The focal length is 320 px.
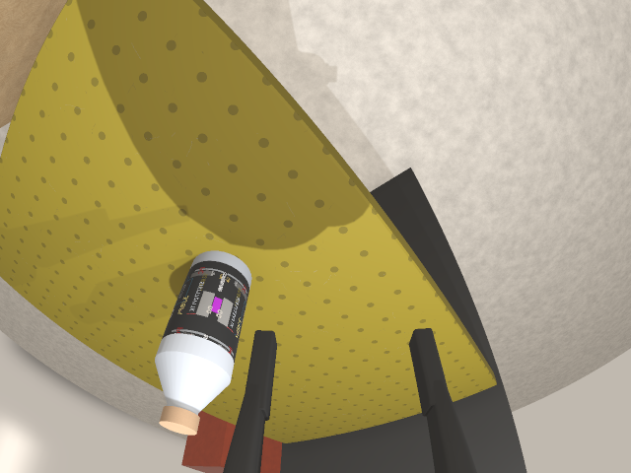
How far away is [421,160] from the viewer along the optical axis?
1218 millimetres

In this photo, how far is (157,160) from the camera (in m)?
0.25

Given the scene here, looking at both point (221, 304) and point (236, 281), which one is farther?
point (236, 281)

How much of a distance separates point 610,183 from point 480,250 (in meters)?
0.90

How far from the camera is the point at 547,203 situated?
1.31 meters

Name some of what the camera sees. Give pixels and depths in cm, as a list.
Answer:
- bottle [202, 338]: 22.9 cm

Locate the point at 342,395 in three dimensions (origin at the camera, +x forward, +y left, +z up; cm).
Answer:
(51.1, -4.8, -28.0)

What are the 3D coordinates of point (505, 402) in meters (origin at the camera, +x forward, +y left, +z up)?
(0.478, -0.364, -0.318)

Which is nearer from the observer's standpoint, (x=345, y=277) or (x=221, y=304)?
(x=221, y=304)

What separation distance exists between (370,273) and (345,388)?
0.28 m

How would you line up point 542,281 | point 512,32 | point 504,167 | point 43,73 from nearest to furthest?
point 43,73
point 512,32
point 504,167
point 542,281

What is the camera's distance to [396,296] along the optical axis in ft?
1.13

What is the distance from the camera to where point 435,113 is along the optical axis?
1094 mm

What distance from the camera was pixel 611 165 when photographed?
1136mm

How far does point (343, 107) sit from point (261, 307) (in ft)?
3.08

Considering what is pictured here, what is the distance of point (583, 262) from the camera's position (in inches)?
61.38

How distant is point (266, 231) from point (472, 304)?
0.59 metres

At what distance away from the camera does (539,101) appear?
1.01 metres
